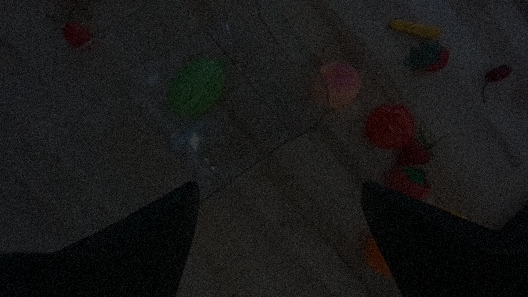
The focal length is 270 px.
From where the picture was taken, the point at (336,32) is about 33.0 cm away.
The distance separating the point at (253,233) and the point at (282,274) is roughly 6.4 cm.
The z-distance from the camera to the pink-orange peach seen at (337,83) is 28.9 cm.
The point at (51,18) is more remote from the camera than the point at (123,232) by 23.4 cm.
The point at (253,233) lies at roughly 32.9 cm from the camera.
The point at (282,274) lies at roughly 33.5 cm from the camera.
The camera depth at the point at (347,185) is 33.9 cm.
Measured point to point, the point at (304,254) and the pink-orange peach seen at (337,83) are 21.0 cm apart.
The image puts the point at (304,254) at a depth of 33.7 cm.
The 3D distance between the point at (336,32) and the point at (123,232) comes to 33.5 cm.
